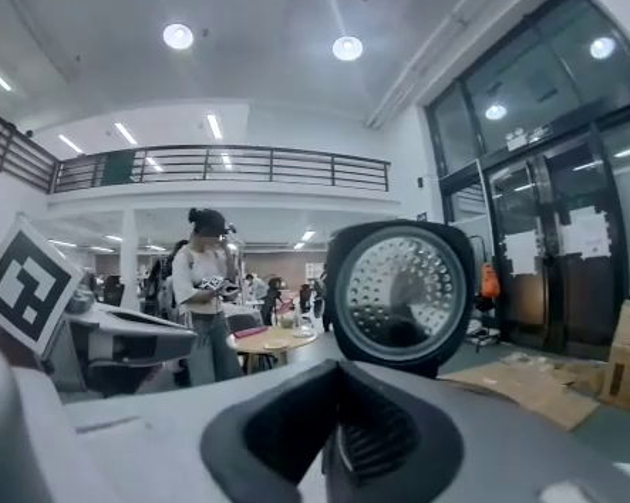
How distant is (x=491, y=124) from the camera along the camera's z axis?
2.418 meters

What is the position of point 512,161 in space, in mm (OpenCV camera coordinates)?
(2624, -1268, 2088)

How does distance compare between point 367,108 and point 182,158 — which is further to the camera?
point 367,108

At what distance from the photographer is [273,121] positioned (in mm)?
4436

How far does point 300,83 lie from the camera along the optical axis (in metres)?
3.919

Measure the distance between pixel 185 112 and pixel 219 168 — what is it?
1785mm

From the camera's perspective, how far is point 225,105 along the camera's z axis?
4.131m

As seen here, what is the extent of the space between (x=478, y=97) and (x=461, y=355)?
4.046 metres

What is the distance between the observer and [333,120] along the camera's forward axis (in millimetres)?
4732

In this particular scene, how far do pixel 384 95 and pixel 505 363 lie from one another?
5410 millimetres

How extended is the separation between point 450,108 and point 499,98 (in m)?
1.156

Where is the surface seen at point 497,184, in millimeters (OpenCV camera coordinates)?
(2578, -1008, 2389)

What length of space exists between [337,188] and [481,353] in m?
3.668

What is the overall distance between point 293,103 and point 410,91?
100.65 inches

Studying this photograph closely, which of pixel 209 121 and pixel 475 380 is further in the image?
pixel 209 121

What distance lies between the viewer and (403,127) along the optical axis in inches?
162.38

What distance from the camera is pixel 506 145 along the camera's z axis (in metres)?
2.080

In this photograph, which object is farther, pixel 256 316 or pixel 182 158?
pixel 182 158

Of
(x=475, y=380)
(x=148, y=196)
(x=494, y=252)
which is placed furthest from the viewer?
(x=148, y=196)

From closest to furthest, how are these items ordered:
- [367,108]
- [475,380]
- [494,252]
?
[475,380] → [494,252] → [367,108]

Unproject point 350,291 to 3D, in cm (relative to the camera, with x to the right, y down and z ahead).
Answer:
(5.9, 6.8, 35.2)

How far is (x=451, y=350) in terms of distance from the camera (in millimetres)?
317

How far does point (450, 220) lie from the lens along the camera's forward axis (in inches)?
136.38
